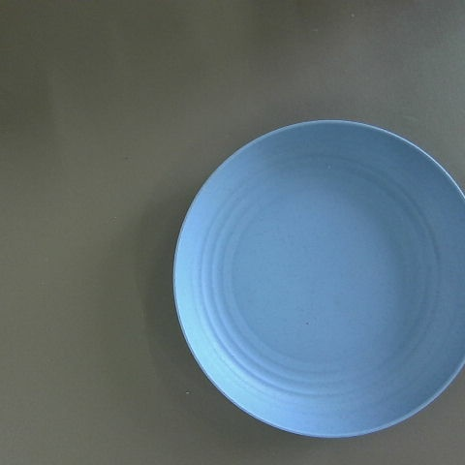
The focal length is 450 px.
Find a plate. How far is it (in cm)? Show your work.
Position in the image: (330, 276)
Opposite edges: (326, 120), (326, 437)
Size in the image = 437 - 120 = 317 px
Physical size ≈ 22.8 cm
Distance = focal length × physical size / size in the image = 450 × 22.8 / 317 = 32.4 cm
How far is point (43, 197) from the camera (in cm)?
34.5
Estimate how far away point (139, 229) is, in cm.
34.6
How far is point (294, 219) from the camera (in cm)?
34.6
